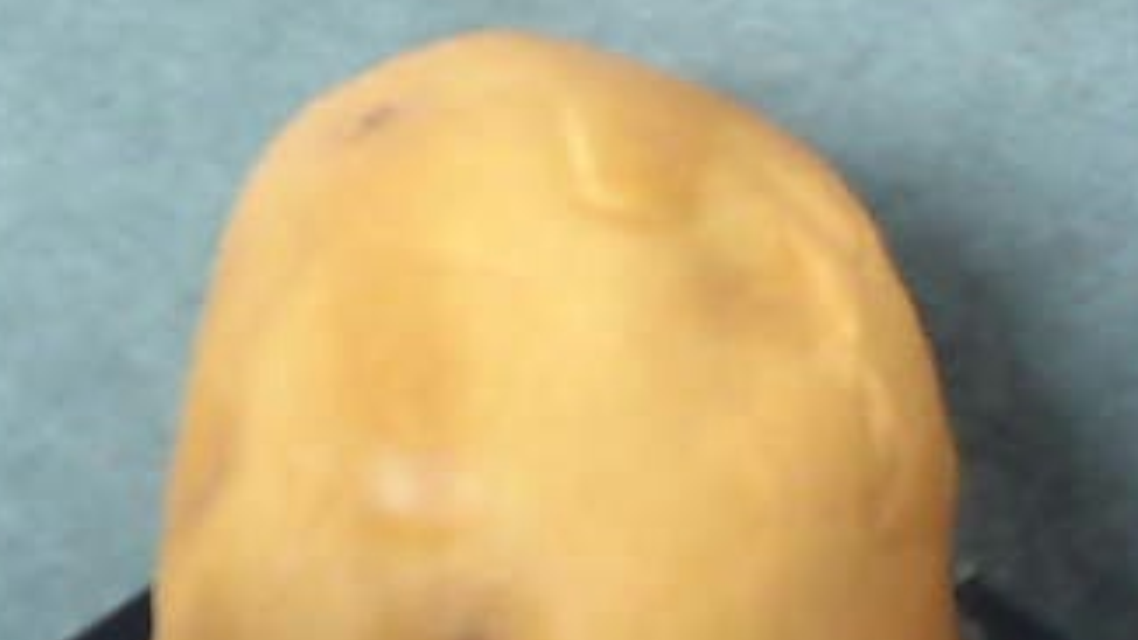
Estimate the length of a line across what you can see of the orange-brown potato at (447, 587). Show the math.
Real size: about 5.1 cm
Endpoints: (155, 587), (950, 587)
Apparent size = 950 - 155 = 795 px
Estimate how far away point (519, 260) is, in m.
0.094
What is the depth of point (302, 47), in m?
0.195
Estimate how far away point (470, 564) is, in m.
0.085
